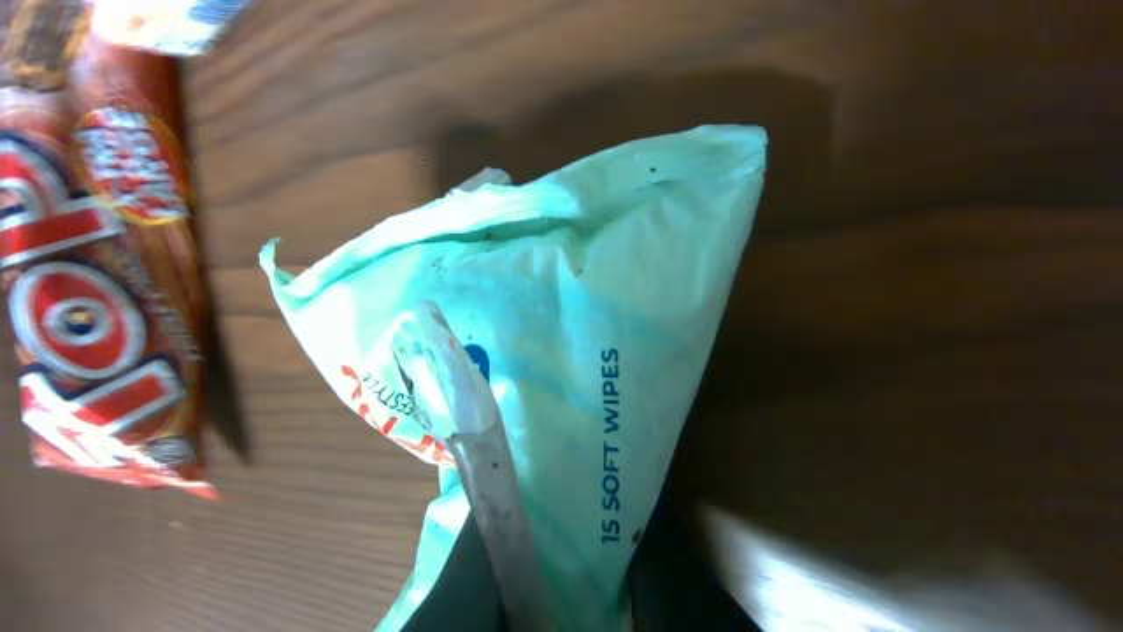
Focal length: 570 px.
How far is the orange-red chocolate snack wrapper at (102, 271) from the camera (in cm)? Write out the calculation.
Real span: about 12.0 cm
Opposite edges: (94, 37), (110, 479)
Span in pixels = sqrt((110 - 94)^2 + (479 - 37)^2) = 442 px
Depth = focal length * real span / span in pixels = 570 * 12.0 / 442 = 15.5 cm
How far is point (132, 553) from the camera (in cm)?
23.3
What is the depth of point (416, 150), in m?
0.121
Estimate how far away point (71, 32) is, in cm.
14.7
